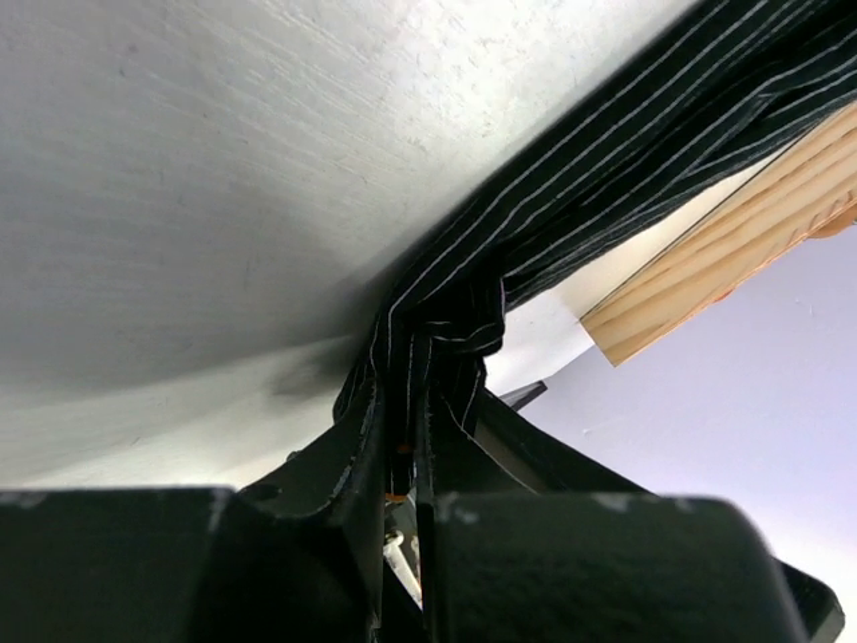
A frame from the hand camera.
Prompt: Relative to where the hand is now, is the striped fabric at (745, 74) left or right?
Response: right

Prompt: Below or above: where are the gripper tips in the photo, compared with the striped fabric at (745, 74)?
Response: below

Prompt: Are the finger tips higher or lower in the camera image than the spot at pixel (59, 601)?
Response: higher

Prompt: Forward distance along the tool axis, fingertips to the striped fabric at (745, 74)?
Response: 48 mm

